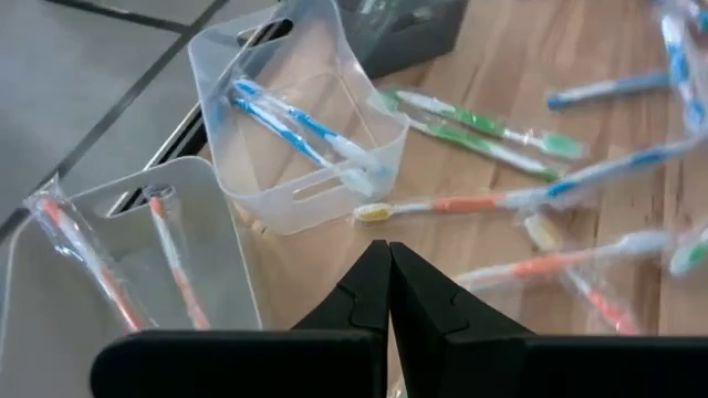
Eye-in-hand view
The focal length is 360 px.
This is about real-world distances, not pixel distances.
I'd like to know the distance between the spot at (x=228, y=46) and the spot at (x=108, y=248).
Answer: 20.8 centimeters
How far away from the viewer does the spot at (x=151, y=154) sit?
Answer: 149.7 centimeters
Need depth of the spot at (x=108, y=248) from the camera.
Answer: 28.5 centimeters
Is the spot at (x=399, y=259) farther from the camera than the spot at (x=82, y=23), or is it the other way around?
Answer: The spot at (x=82, y=23)
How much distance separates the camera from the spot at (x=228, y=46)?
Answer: 34.0 centimeters
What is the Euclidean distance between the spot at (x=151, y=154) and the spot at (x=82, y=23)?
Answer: 123.2 centimeters
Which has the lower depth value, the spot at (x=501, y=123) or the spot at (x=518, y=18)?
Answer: The spot at (x=501, y=123)
